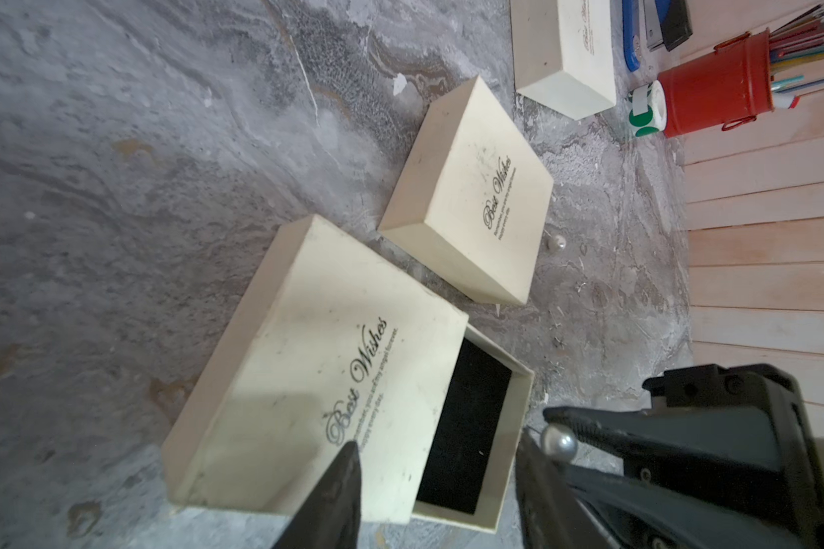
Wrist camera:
Q: Please give the horizontal and the vertical move that line up the jaws with the box at x=465, y=214.
A. right by 12 millimeters / down by 39 millimeters
B. right by 12 millimeters / up by 39 millimeters
A: B
Q: How far should the end effector advance along its axis to be level with the box at x=465, y=214?
A. 78 millimeters
B. 46 millimeters
A: A
